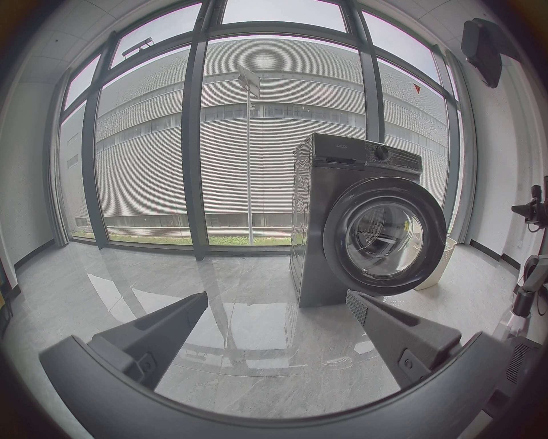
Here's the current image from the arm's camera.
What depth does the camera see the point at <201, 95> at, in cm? about 89.7 centimetres
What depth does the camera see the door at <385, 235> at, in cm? about 60.8 centimetres
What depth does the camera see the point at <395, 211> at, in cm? about 56.5 centimetres
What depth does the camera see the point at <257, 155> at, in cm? about 107.0 centimetres
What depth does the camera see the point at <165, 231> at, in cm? about 123.6 centimetres
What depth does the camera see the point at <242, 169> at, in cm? about 109.9 centimetres
